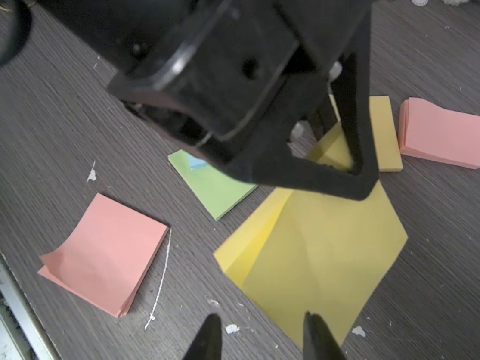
**Where should a robot be, right or left of the pink page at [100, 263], to pull it away from the side edge of the picture it's nearest?**
Right

**In the camera image, with column numbers increasing rightward, does the pink page have a smaller or larger column number than the gripper?**
Smaller

